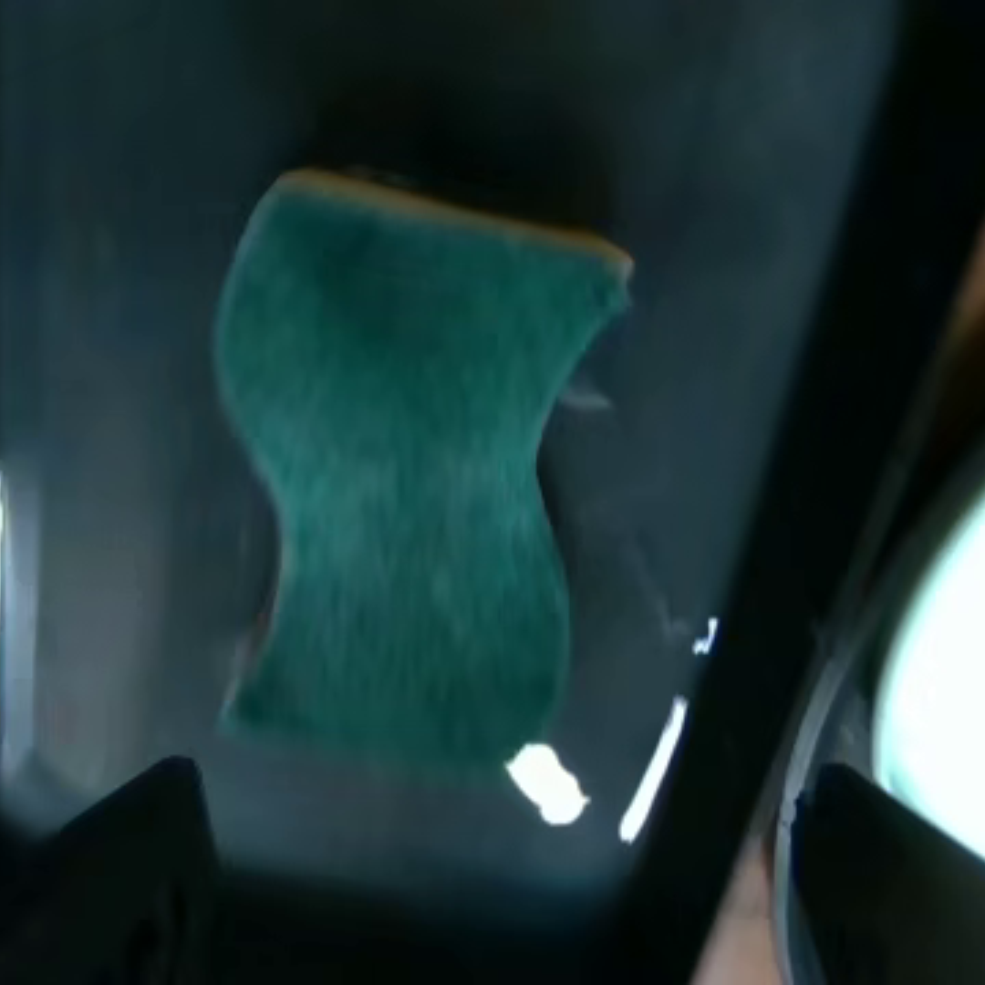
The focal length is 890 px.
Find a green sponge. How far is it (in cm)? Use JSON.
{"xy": [417, 310], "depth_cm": 15.8}
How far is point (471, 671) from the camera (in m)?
0.185
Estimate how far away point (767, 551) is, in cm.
20.2
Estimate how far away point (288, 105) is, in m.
0.171
